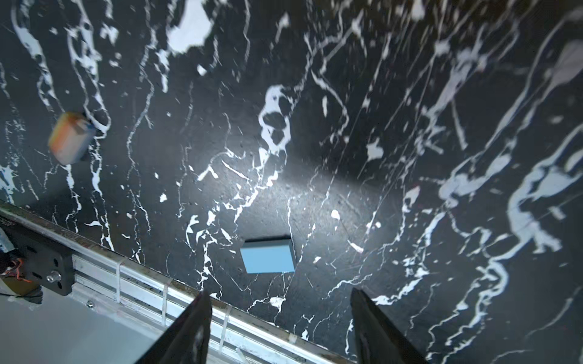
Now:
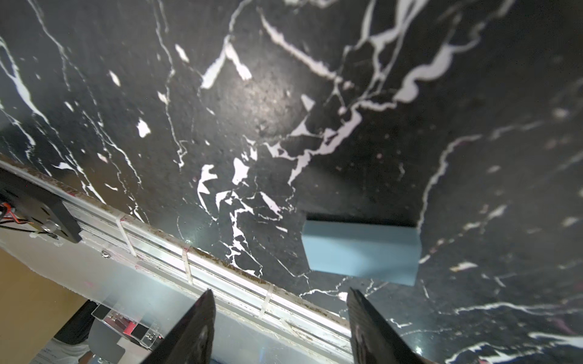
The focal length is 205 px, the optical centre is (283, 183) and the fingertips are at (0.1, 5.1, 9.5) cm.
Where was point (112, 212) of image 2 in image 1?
[114, 258]
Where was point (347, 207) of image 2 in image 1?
[261, 232]
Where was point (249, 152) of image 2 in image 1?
[216, 207]
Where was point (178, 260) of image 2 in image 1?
[158, 297]
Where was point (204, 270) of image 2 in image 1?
[178, 304]
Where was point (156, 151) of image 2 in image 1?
[166, 209]
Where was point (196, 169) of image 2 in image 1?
[187, 218]
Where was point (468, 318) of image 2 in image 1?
[335, 298]
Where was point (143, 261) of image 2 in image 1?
[124, 306]
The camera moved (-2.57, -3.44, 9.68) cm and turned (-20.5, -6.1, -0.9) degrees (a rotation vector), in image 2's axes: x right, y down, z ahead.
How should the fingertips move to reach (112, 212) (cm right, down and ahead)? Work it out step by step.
Match in image 1: (114, 258)
Lens distortion: small
Corrected for the turn = (114, 258) rotated by (20.5, 6.1, 0.9) degrees = (155, 177)
Parallax in x = 155 - 112 = 43 px
Pixels from centre = 155 - 283 = -128 px
Depth = (focal length * move right - pixels from centre * move ahead) / parallax = (205 * (-2.57) - (-128) * 9.68) / 43 = (-526.85 - (-1239.04)) / 43 = 712.19 / 43 = 16.6 cm
Right of the camera ~ -13.9 cm
Down from the camera ~ 2.1 cm
Offset = (right, down, depth) - fingertips = (-13.9, 2.1, 16.6) - (0.1, 5.1, 9.5) = (-14.0, -3.0, 7.1) cm
If I closed now, would that point be between the fingertips? no
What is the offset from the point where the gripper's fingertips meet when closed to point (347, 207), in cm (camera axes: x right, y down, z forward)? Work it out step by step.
Match in image 1: (261, 232)
Lens distortion: small
Corrected for the turn = (261, 232) rotated by (20.5, 6.1, 0.9) degrees = (283, 157)
Parallax in x = 283 - 347 = -64 px
Pixels from centre = 283 - 283 = 0 px
Depth = (focal length * move right - pixels from centre * move ahead) / parallax = (205 * (-2.57) - 0 * 9.68) / (-64) = (-526.85 - 0) / (-64) = -526.85 / (-64) = 8.2 cm
Right of the camera = (x - centre x) * depth / focal length = (347 - 283) * 8.2 / 205 = 2.6 cm
Down from the camera = (y - centre y) * depth / focal length = (207 - 183) * 8.2 / 205 = 1.0 cm
Offset = (right, down, depth) - fingertips = (2.6, 1.0, 8.2) - (0.1, 5.1, 9.5) = (2.5, -4.1, -1.3) cm
If I closed now, would that point be between the fingertips? no
